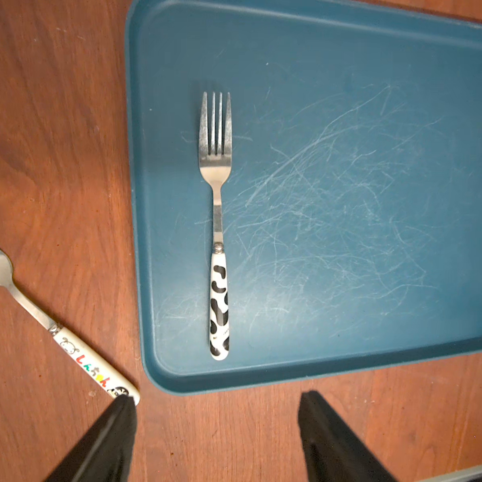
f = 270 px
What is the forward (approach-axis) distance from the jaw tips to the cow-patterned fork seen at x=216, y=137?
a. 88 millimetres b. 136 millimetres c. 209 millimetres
b
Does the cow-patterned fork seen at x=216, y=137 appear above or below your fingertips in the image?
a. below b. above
b
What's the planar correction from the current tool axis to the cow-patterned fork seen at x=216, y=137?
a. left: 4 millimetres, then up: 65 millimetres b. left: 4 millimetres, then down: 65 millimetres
a
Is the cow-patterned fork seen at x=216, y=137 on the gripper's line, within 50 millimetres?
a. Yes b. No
b
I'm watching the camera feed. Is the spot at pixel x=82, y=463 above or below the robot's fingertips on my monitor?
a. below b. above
a
